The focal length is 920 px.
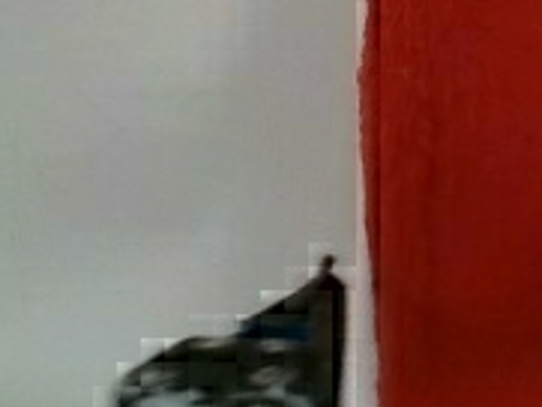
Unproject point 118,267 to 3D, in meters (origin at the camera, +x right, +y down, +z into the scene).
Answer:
(-0.035, 0.015, 0.220)

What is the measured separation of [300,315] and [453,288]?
0.137 feet

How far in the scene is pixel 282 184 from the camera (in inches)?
8.53

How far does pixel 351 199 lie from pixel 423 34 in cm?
5.8

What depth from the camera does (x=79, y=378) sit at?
221mm

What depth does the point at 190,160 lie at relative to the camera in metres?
0.218

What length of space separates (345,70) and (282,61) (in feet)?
0.049

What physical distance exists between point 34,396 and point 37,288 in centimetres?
2.4

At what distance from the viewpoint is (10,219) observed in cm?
22.2

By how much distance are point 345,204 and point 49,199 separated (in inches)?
2.70

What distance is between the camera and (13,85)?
0.221 m

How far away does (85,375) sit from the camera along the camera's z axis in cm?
22.1

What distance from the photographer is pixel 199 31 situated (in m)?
0.218

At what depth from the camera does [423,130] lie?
0.556 ft

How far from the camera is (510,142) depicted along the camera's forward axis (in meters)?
0.166

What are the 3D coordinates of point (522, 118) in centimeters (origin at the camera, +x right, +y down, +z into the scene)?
(4.6, -1.6, 16.6)

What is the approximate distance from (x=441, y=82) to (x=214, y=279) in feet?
0.257

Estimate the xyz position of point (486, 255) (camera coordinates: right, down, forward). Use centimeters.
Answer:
(4.0, 1.0, 16.8)
